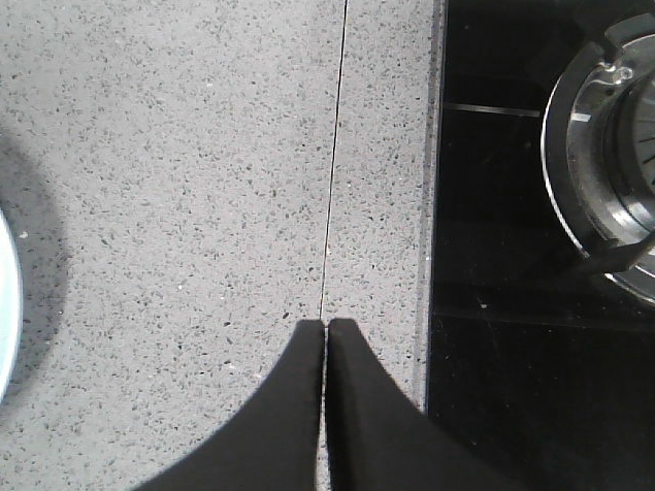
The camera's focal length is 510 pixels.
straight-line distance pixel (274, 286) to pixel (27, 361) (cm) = 12.9
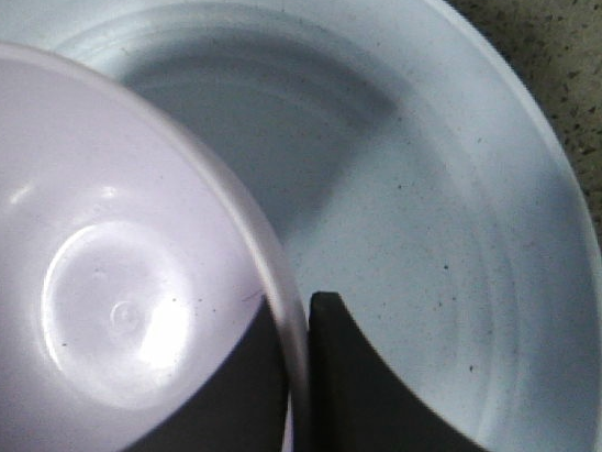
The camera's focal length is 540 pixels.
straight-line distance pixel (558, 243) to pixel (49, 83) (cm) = 12.6
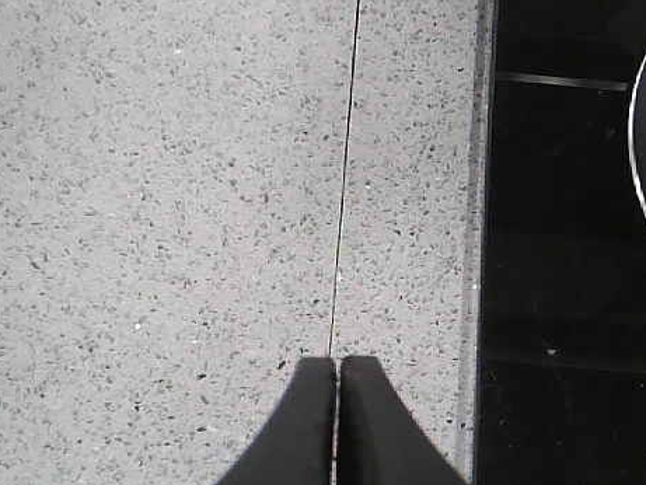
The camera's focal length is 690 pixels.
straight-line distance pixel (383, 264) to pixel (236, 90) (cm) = 9.6
